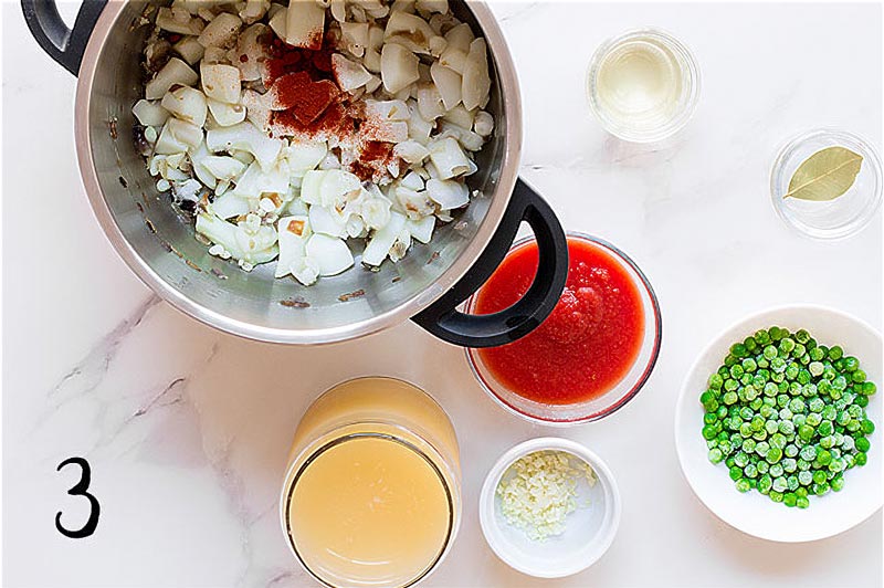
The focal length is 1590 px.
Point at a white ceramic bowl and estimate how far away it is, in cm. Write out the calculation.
Location: (755, 503)
Opposite edges: (766, 538), (806, 306)
Apparent size = √((806 − 766)² + (538 − 306)²) = 235 px
Actual size ≈ 13.0 cm
Depth = focal length × actual size ÷ apparent size = 1590 × 13.0 ÷ 235 = 88.0 cm
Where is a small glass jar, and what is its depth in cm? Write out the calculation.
Location: (643, 85)
Opposite edges: (629, 140), (658, 29)
Apparent size = √((658 − 629)² + (140 − 29)²) = 115 px
Actual size ≈ 6.3 cm
Depth = focal length × actual size ÷ apparent size = 1590 × 6.3 ÷ 115 = 87.1 cm
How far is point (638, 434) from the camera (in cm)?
88.7
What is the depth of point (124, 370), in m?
0.88
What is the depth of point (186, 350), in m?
0.88
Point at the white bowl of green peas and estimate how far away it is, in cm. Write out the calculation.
Location: (786, 423)
Opposite edges: (770, 538), (801, 306)
Apparent size = √((801 − 770)² + (538 − 306)²) = 234 px
Actual size ≈ 12.9 cm
Depth = focal length × actual size ÷ apparent size = 1590 × 12.9 ÷ 234 = 87.7 cm
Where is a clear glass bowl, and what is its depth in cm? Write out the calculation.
Location: (610, 395)
Opposite edges: (513, 412), (656, 300)
Apparent size = √((656 − 513)² + (412 − 300)²) = 182 px
Actual size ≈ 9.9 cm
Depth = focal length × actual size ÷ apparent size = 1590 × 9.9 ÷ 182 = 86.5 cm
